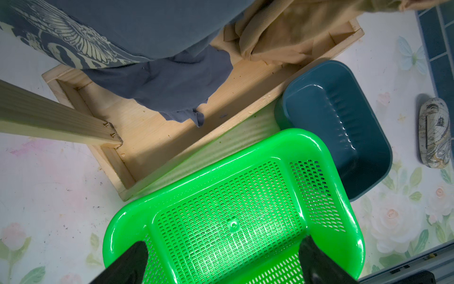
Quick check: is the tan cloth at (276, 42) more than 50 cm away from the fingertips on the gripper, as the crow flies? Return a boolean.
False
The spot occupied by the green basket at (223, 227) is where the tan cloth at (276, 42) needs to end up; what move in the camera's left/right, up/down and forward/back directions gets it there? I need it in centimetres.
9.4 to the left, 32.6 down, 5.0 forward
